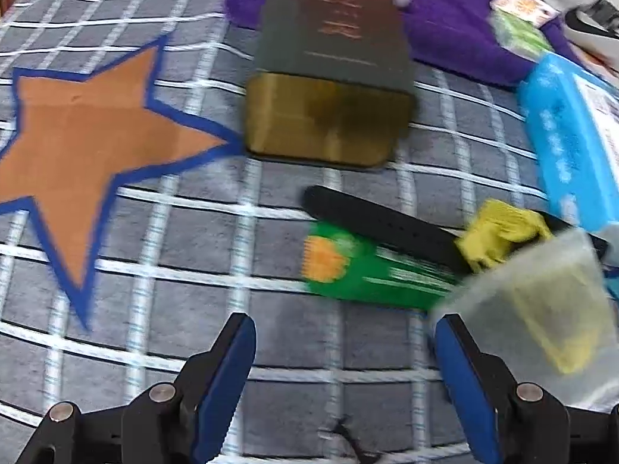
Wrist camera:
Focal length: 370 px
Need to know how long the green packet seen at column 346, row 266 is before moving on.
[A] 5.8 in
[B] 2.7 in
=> B
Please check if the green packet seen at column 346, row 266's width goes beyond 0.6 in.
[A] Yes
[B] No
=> A
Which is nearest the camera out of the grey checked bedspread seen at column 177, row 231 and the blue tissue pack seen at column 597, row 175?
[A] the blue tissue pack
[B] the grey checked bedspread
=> B
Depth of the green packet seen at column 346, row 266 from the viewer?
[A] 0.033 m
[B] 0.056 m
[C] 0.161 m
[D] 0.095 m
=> C
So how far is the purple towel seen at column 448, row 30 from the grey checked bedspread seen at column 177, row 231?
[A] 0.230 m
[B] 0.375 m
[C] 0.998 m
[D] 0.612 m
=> A
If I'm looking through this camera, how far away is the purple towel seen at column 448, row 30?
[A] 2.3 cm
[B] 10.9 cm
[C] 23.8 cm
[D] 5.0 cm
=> C
